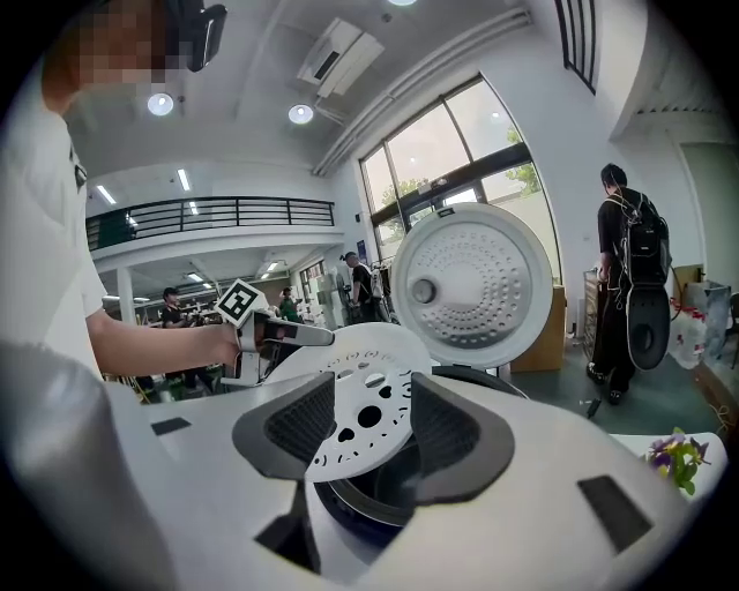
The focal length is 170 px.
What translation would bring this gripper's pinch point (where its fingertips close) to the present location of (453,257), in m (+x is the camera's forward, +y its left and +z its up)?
(0.147, -0.139, 0.102)

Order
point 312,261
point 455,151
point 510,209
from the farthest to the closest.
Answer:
point 312,261 > point 455,151 > point 510,209

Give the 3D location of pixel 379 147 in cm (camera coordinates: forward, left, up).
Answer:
(379.1, -28.7, 369.0)

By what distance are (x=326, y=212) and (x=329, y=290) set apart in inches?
92.93

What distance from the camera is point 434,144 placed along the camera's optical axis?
2.737 meters

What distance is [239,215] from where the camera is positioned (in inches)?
137.04

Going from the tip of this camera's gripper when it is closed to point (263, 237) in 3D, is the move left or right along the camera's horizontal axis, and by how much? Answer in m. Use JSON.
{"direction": "left", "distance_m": 2.425}

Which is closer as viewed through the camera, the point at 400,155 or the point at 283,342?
the point at 283,342

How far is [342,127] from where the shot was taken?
12.486ft

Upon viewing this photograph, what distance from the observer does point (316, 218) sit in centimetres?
478.2

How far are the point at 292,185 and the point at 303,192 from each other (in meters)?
0.366

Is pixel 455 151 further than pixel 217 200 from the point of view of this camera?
No

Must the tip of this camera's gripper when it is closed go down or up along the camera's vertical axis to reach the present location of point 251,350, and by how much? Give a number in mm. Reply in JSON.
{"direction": "down", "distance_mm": 34}

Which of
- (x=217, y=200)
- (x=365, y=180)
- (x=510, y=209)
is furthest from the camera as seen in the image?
(x=365, y=180)

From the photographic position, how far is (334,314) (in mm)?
5137

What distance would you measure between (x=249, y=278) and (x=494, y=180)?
8115mm

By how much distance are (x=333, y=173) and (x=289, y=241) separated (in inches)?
109.22

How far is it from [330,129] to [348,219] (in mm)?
2925

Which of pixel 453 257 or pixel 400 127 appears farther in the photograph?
pixel 400 127

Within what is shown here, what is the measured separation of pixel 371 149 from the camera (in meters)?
3.958

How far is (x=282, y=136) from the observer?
384.3 centimetres

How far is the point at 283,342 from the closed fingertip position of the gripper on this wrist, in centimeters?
18.5

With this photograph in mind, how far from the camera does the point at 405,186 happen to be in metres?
3.465

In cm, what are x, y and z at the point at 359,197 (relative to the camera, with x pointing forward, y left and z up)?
(420.8, 22.0, 236.7)

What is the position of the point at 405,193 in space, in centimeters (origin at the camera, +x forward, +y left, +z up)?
(349.5, -82.0, 210.4)

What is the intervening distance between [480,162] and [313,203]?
170.57 inches

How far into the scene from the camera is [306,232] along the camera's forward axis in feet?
13.987
